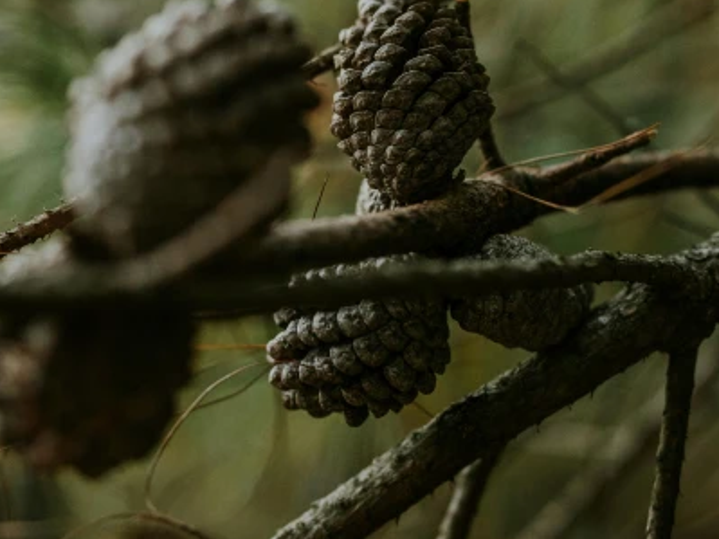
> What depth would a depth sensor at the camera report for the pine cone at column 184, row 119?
About 33.6 centimeters.
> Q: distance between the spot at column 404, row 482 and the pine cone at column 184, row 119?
~14.1 centimeters
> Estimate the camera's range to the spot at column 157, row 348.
Depth: 34.6 centimeters.
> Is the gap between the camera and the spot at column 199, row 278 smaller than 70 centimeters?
yes
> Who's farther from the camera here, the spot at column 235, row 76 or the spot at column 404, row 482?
I'd go with the spot at column 404, row 482.
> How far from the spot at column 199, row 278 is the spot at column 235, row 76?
Roughly 4.7 centimeters in a straight line.
